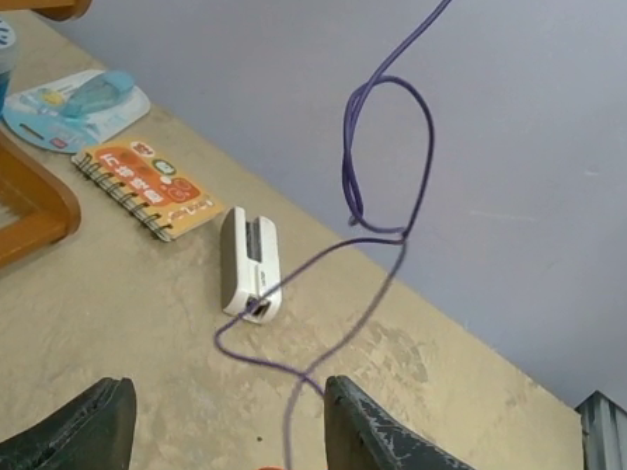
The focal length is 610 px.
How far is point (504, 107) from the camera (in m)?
0.516
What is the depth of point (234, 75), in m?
0.594
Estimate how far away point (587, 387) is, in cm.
60.9
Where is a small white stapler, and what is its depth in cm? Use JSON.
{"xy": [247, 235], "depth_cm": 47.9}
